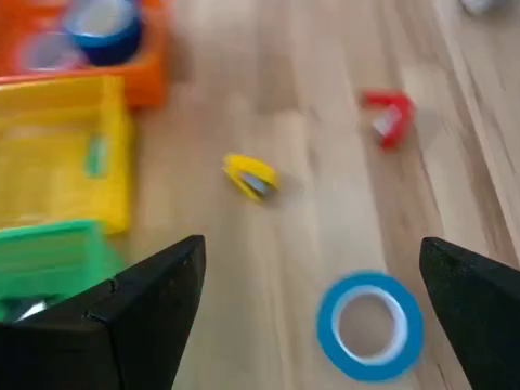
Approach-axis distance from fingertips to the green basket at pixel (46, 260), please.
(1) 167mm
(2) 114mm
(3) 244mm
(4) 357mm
2
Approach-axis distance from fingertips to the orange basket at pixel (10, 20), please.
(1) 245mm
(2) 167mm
1
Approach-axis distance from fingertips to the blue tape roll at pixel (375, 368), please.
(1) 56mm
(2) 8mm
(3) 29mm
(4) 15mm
1
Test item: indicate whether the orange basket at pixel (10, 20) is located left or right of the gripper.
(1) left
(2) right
1
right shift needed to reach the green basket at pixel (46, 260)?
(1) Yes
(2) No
2
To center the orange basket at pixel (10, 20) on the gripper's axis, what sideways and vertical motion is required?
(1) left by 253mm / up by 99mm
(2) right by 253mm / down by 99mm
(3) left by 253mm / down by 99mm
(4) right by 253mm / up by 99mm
1
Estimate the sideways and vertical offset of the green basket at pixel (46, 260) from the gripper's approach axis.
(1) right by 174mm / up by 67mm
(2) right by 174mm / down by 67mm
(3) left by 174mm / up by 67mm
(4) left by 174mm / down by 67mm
4
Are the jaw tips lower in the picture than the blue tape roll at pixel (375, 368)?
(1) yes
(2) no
2
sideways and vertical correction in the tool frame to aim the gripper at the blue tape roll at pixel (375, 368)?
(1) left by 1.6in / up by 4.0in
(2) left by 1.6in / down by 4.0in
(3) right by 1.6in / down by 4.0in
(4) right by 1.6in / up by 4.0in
3
